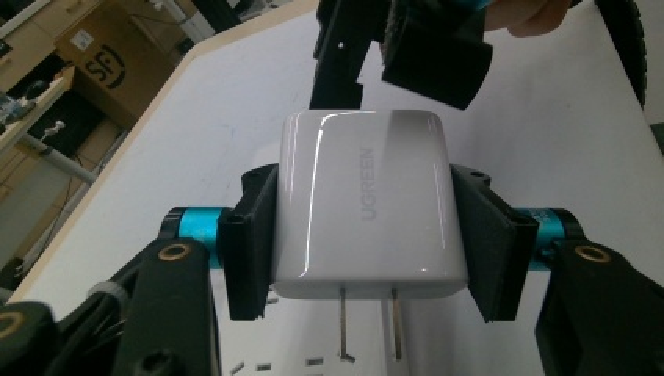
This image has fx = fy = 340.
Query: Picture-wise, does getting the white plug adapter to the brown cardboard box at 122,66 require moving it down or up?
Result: Up
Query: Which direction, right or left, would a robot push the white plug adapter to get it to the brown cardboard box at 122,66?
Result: Left
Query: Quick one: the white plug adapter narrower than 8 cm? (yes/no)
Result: Yes
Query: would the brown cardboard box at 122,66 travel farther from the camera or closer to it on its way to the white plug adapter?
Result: Closer
